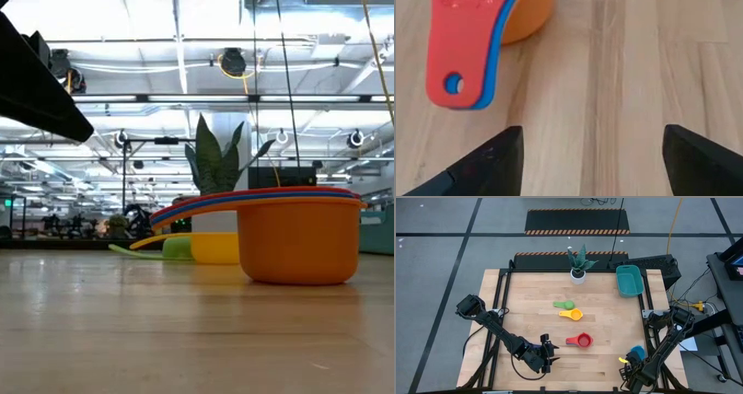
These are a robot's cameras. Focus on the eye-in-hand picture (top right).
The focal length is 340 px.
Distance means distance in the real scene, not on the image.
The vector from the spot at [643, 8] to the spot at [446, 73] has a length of 15.0 cm.
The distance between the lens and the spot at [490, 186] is 7.4 cm.
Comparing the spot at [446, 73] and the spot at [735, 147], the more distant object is the spot at [735, 147].
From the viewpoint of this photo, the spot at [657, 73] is 22.2 cm away.
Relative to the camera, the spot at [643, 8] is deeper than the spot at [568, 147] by 4.9 cm.
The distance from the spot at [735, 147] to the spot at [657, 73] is 6.3 cm.
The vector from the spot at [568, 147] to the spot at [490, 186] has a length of 12.7 cm.
